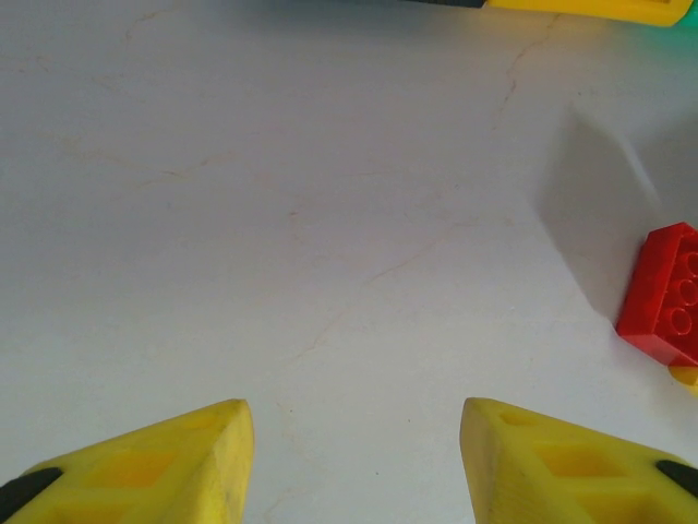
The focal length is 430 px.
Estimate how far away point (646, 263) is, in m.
0.22
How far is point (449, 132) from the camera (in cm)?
21.5
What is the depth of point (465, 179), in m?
0.21
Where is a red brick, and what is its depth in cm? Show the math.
Position in the image: (665, 295)
Edge pixels: (656, 229), (656, 359)
Apparent size = 359 - 229 = 130 px
Real size ~ 6.7 cm
Depth = focal length * real size / apparent size = 430 * 6.7 / 130 = 22.2 cm
